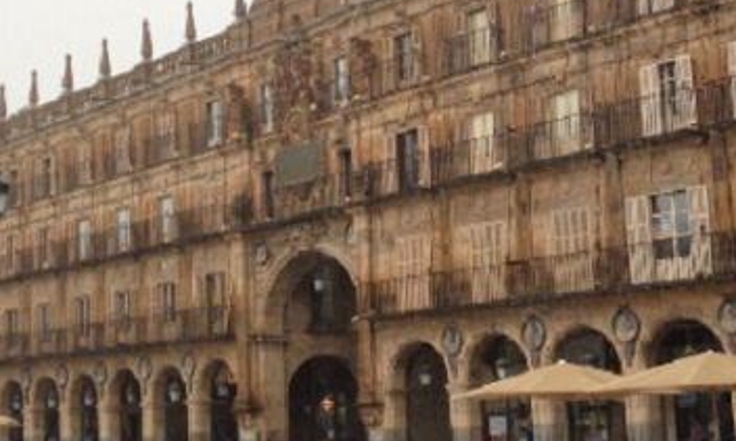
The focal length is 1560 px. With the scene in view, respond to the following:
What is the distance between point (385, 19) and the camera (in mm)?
41014

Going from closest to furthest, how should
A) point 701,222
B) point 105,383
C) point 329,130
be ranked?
1. point 701,222
2. point 329,130
3. point 105,383

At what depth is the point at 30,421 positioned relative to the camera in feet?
181

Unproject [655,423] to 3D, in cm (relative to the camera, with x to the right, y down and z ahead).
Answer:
(597, 421, 3331)

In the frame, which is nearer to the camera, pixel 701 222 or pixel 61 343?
pixel 701 222

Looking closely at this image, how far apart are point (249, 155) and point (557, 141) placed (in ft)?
41.7

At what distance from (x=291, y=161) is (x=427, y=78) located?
616 centimetres

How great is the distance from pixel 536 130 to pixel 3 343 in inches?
1093

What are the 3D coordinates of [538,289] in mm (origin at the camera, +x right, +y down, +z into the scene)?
(3816, 1536, 35543)

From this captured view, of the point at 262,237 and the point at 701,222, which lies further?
the point at 262,237

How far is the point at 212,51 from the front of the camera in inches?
1910

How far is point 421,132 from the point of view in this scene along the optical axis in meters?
39.6

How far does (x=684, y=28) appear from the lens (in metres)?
33.1

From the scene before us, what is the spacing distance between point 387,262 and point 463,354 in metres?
3.82

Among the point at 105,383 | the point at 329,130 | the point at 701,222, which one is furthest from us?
the point at 105,383

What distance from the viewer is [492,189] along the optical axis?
37287 mm

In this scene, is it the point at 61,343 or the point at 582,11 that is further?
the point at 61,343

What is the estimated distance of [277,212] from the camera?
44.4 metres

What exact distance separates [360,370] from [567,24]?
10669mm

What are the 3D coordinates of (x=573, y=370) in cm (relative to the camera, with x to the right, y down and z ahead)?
(362, 264, 2801)

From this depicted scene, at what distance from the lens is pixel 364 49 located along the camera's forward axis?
41.6 m

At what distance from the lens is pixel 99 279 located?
5270cm

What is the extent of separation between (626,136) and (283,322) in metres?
14.5
